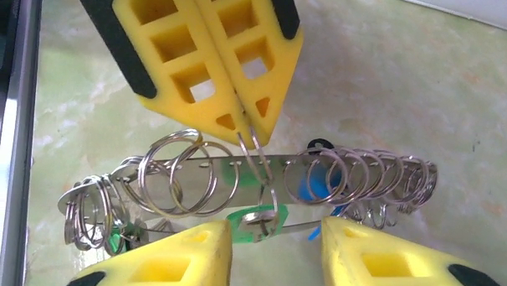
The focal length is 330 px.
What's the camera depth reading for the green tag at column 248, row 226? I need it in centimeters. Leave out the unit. 11.5
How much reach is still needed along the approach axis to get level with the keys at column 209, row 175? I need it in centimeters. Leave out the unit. 2.2
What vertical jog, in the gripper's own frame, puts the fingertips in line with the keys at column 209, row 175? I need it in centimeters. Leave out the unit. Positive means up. 0.4
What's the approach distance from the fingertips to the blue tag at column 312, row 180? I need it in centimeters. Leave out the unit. 2.8
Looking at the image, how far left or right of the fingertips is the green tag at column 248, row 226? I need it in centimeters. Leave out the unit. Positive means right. -1.0
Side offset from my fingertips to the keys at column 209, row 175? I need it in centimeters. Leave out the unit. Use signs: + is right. -2.2
